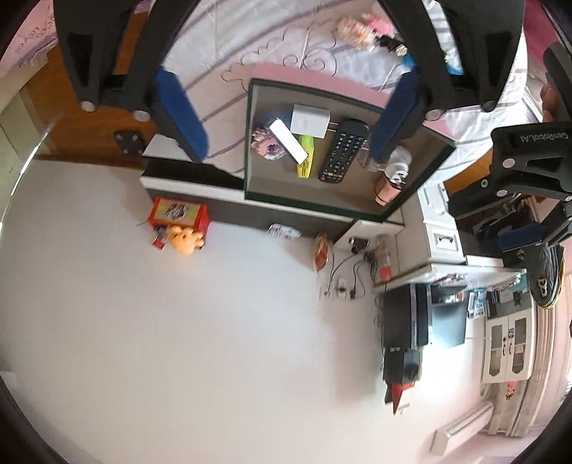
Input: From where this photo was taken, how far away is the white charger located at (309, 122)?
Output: Approximately 0.269 m.
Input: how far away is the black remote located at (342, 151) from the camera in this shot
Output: Approximately 0.317 m.
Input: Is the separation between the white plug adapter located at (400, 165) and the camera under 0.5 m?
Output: Yes.
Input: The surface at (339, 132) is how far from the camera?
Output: Approximately 0.286 m.
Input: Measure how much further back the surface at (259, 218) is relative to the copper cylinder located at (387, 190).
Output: Approximately 0.875 m.
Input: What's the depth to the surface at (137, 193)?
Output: Approximately 1.313 m.
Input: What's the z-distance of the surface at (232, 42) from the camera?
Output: Approximately 0.189 m.
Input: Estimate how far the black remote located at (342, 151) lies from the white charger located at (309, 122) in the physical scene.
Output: Approximately 0.076 m.
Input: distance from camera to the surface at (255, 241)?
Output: Approximately 1.333 m.
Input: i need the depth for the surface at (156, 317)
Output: Approximately 1.005 m.
